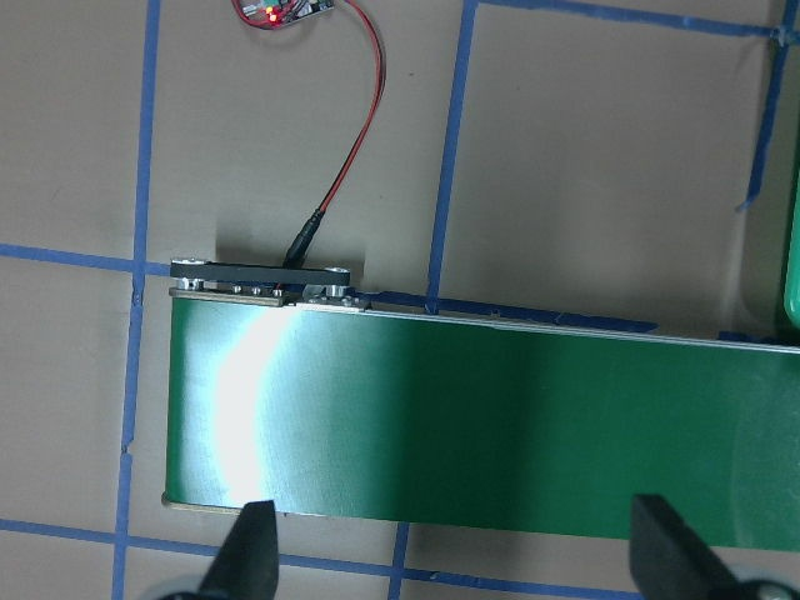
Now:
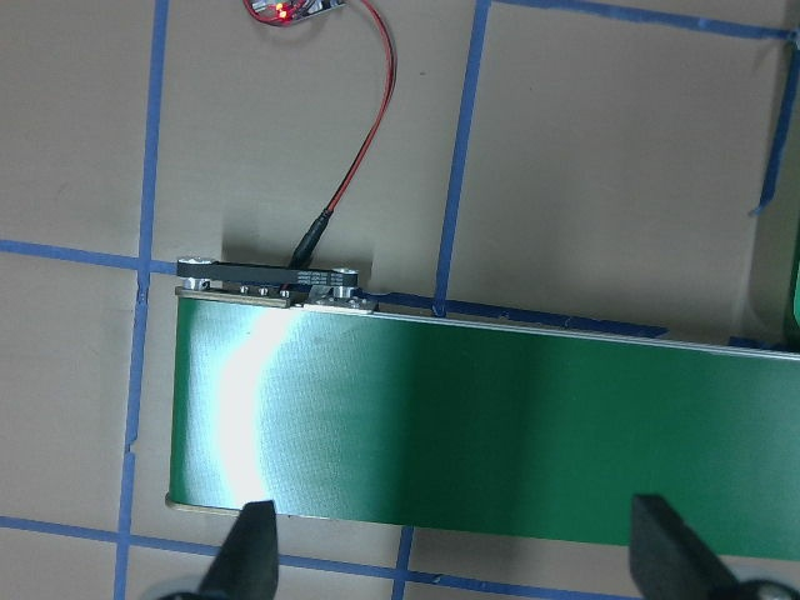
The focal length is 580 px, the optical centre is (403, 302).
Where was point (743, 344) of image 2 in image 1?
[732, 338]
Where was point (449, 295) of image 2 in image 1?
[441, 293]
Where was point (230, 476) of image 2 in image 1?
[227, 476]
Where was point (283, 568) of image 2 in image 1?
[282, 567]
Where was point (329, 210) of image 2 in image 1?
[321, 211]
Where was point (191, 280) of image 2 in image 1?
[185, 281]
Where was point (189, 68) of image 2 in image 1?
[181, 72]
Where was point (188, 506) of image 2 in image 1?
[184, 505]
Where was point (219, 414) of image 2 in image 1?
[214, 413]
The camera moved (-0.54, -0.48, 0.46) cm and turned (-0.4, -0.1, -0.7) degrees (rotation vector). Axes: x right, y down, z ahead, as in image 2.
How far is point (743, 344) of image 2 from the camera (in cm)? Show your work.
In image 1: (732, 338)
Lens distortion: small
Without the rotation = (732, 338) rotated by (0.4, 0.1, 0.7) degrees = (733, 338)
Disparity in x = 733 - 743 = -10 px
Pixels from centre = 733 - 403 = 330 px
Depth = (focal length * move right - pixels from centre * move ahead) / disparity = (580 * (-0.54) - 330 * 0.46) / (-10) = (-313.2 - 151.8) / (-10) = -465 / (-10) = 46.5 cm
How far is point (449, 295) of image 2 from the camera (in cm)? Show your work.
In image 1: (441, 293)
Lens distortion: small
Without the rotation = (441, 293) rotated by (0.4, 0.1, 0.7) degrees = (442, 289)
Disparity in x = 442 - 449 = -7 px, too small to triangulate
Depth ≈ 46.9 cm
